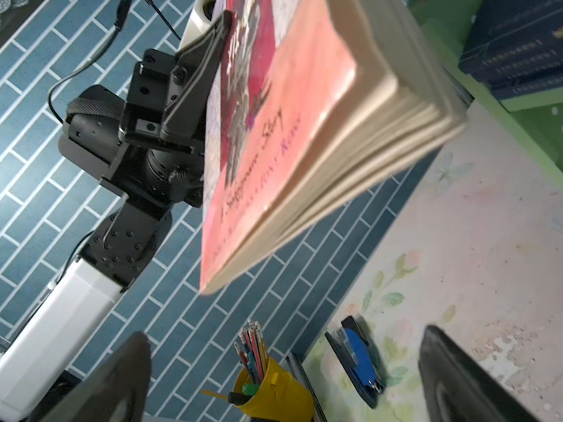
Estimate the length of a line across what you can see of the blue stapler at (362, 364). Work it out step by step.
Actual size ≈ 12.5 cm
Opposite edges: (341, 327), (379, 394)
Size in the image = sqrt((379 - 341)^2 + (394 - 327)^2) = 77 px
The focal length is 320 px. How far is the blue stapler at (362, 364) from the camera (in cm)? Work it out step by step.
Distance = focal length * actual size / size in the image = 320 * 12.5 / 77 = 51.9 cm
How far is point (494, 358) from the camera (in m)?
0.377
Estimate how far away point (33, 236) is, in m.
0.611
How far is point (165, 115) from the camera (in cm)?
20.8
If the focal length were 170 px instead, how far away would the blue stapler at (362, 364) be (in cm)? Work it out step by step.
Distance = focal length * actual size / size in the image = 170 * 12.5 / 77 = 27.6 cm
